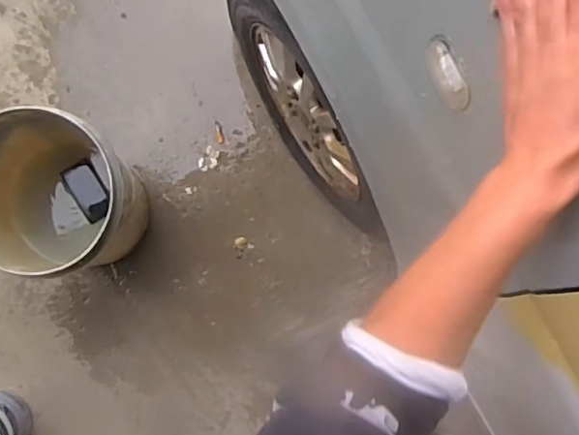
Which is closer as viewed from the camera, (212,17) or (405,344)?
(405,344)

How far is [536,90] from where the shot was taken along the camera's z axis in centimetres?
35.5

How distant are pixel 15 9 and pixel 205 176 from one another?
613 millimetres

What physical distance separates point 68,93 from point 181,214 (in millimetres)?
401

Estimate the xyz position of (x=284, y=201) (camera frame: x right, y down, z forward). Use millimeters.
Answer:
(-12, -29, 1379)

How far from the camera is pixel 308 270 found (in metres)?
1.389

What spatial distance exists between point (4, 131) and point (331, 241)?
0.754 metres

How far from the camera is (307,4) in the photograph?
26.39 inches

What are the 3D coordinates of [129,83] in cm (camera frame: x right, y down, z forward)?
(-39.0, -31.5, 139.4)

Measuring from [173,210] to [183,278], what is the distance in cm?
17.0

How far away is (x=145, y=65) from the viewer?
139.7 centimetres

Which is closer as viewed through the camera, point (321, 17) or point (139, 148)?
point (321, 17)

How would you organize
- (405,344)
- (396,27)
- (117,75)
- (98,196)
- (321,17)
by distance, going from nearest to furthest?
(405,344), (396,27), (321,17), (98,196), (117,75)

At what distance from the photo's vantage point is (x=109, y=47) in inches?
54.99

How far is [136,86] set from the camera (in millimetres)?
1392

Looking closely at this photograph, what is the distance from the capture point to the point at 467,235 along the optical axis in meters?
0.358

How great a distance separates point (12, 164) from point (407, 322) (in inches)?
38.99

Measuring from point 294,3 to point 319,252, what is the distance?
77.3 cm

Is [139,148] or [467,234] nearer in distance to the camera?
[467,234]

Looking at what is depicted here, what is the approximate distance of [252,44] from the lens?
3.716ft

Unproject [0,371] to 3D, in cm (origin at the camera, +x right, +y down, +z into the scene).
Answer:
(-70.9, 38.5, 131.1)

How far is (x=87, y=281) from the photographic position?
134.9 centimetres

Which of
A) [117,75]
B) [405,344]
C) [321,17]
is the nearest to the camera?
[405,344]
